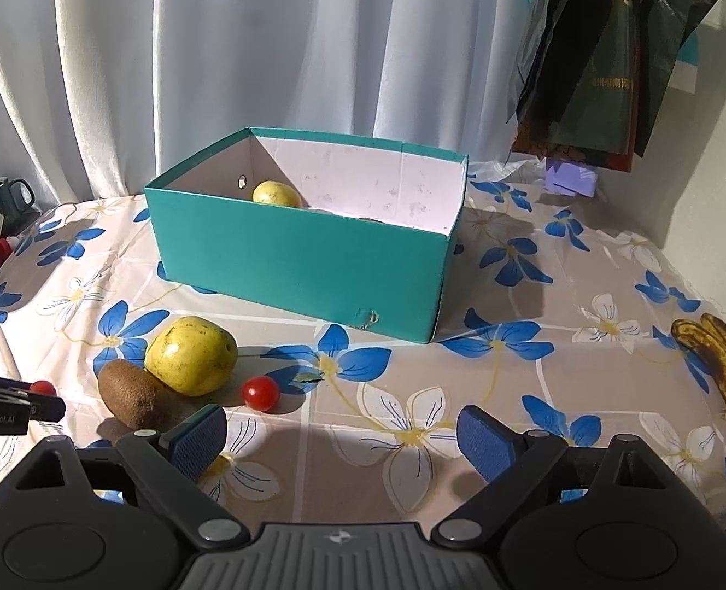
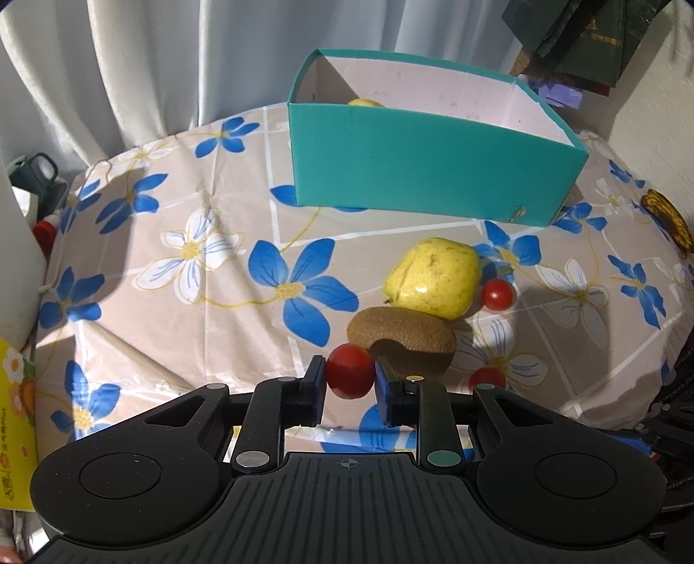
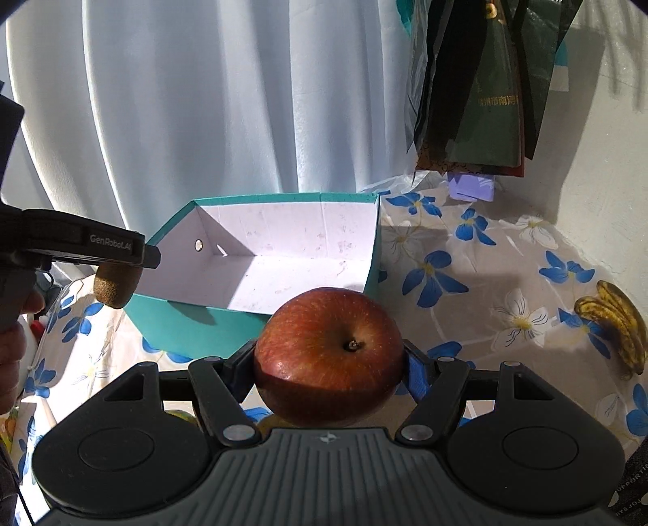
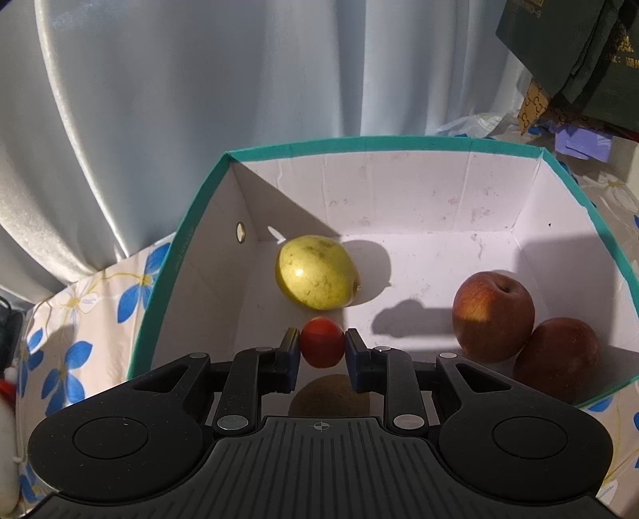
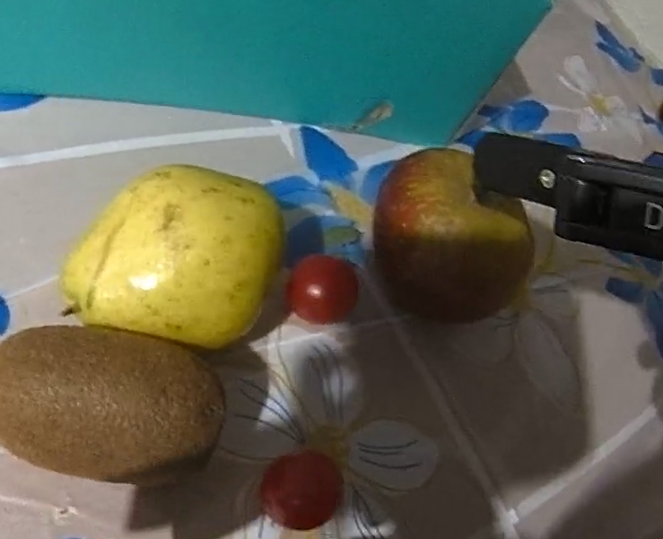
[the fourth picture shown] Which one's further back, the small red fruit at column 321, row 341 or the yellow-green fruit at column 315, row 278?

yellow-green fruit

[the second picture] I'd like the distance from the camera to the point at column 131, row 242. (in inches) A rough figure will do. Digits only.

11

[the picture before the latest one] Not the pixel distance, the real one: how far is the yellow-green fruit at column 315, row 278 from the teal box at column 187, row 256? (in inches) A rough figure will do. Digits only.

4

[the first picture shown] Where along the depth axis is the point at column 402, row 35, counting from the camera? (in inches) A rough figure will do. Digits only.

20

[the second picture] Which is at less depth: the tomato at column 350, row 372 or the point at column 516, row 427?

point at column 516, row 427

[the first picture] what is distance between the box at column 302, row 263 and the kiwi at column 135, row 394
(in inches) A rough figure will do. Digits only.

7

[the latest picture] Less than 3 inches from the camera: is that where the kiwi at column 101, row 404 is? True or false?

False

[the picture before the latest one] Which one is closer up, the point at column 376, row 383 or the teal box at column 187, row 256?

point at column 376, row 383

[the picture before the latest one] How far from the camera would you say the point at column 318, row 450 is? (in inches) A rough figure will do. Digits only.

2

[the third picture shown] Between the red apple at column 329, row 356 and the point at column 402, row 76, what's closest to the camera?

red apple at column 329, row 356

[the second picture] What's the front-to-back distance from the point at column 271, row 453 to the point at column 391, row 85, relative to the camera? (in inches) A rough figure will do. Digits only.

13

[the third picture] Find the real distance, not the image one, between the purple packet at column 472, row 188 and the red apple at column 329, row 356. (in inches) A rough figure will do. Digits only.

16

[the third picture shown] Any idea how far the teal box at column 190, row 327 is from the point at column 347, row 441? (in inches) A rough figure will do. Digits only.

10

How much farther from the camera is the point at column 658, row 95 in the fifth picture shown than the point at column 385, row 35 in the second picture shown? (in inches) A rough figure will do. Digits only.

6

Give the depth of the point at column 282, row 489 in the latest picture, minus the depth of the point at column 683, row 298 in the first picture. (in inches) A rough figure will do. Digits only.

-9

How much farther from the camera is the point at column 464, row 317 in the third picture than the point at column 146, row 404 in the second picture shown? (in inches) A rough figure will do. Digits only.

6

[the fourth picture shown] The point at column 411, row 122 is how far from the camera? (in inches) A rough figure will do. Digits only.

15

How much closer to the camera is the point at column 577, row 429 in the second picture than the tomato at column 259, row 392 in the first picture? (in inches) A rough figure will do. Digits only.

9

